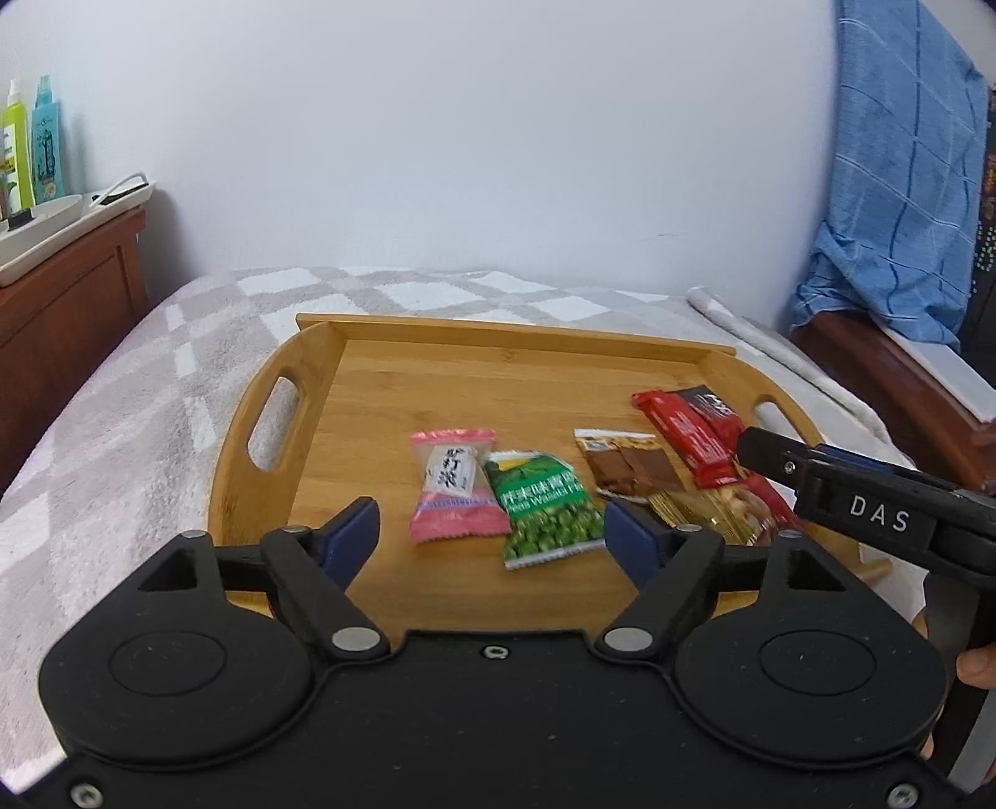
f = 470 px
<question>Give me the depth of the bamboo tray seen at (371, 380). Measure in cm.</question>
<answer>Looks like 31.1 centimetres.</answer>
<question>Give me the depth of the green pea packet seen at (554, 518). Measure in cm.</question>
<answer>Looks like 20.8 centimetres.</answer>
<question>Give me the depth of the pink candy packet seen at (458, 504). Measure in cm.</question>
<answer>Looks like 20.9 centimetres.</answer>
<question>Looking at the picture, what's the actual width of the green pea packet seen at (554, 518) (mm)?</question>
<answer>Probably around 40 millimetres.</answer>
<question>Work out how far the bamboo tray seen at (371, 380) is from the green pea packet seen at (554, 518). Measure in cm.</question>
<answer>16.6 centimetres</answer>
